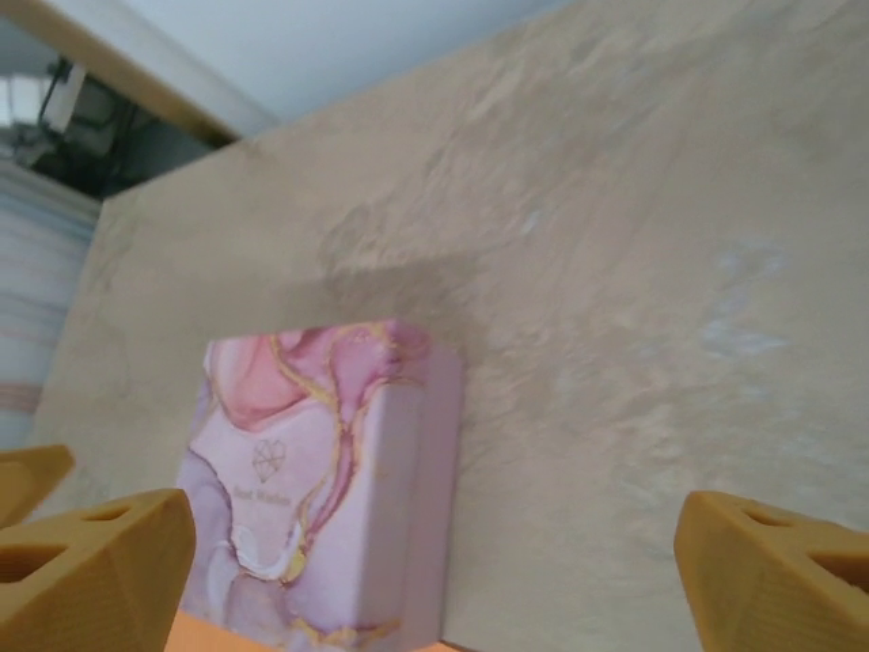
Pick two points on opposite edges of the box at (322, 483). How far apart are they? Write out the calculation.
True span ~ 15.9 cm
Opposite edges: (180, 471), (454, 495)
Apparent span = sqrt((454 - 180)**2 + (495 - 471)**2) = 275 px
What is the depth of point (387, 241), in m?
0.37
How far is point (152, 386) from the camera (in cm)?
49.3
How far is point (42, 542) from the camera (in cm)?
7.3
